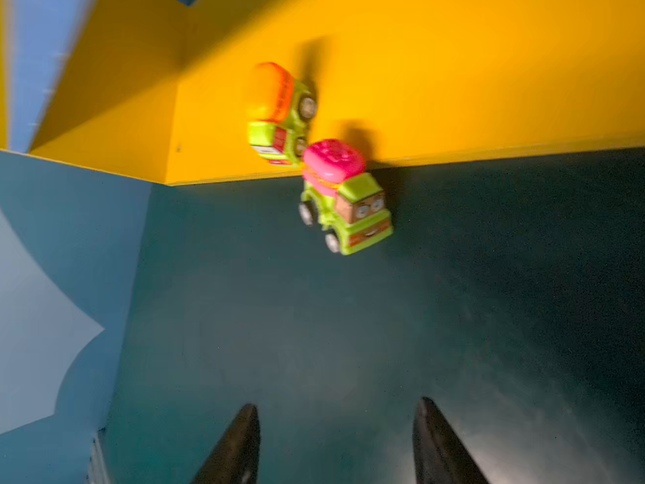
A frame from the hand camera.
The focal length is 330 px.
**Question:** What distance is there between the surface at (513, 180) and the surface at (174, 401), in metres? Use a full sentence.
**Answer:** The real-world distance between the surface at (513, 180) and the surface at (174, 401) is approximately 0.342 meters.

**Question:** Next, the distance between the surface at (460, 190) and the surface at (573, 421). (in metres) Use a full sentence.
**Answer:** Going straight from the surface at (460, 190) to the surface at (573, 421) covers 0.085 meters.

**Question:** depth check: the surface at (573, 421) vs the surface at (174, 401), which is farther
Use a full sentence.
**Answer:** As for the surface at (573, 421) and the surface at (174, 401), the farther away is the surface at (174, 401).

